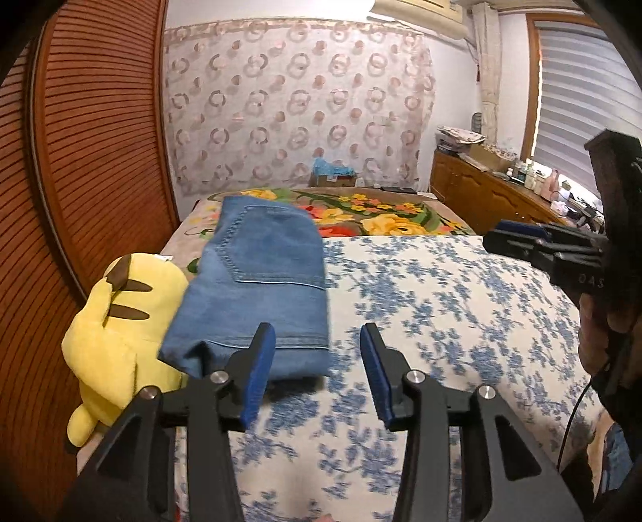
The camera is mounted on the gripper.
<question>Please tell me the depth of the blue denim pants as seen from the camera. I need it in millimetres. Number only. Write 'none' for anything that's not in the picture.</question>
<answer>251</answer>
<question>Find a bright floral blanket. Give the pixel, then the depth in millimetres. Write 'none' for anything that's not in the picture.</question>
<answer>381,217, 1173 millimeters</answer>
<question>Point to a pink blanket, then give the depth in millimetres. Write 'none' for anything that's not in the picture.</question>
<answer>none</answer>
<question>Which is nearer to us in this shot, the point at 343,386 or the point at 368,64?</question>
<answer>point at 343,386</answer>
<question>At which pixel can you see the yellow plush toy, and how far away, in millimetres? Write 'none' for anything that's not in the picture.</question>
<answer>116,321, 344 millimeters</answer>
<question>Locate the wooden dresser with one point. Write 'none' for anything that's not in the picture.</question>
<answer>490,193</answer>
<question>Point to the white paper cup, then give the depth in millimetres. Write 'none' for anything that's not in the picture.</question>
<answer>none</answer>
